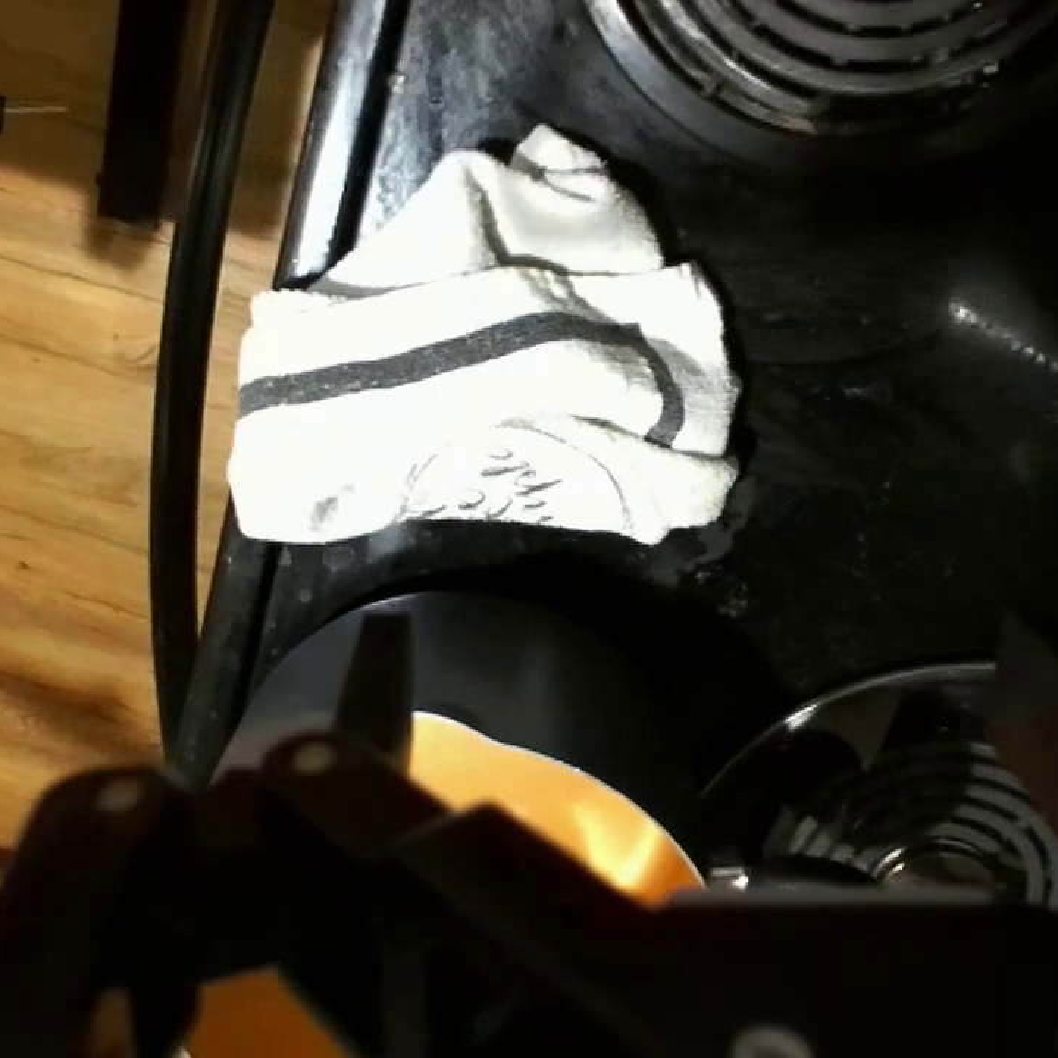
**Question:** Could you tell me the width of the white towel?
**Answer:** 18.7 cm

